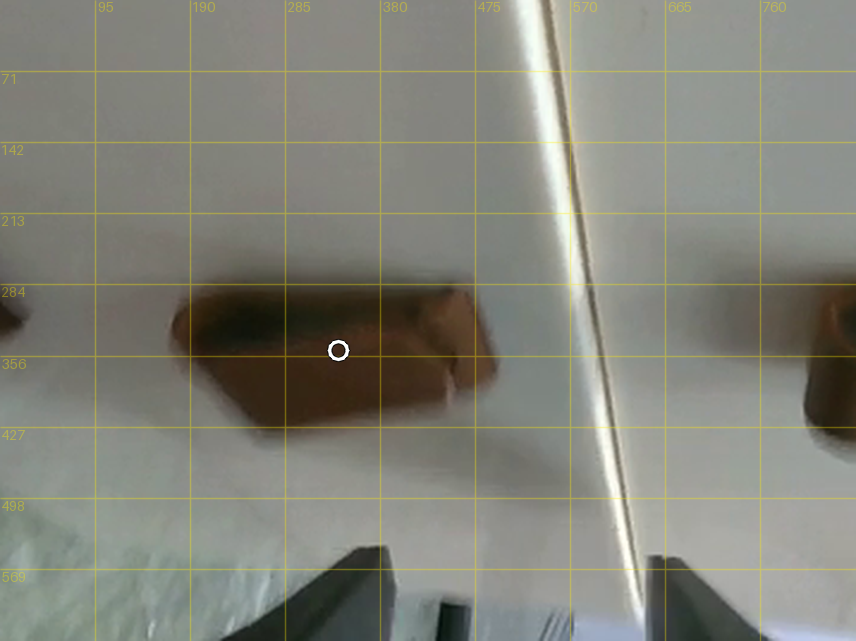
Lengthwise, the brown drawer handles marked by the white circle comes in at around 3.8 cm.
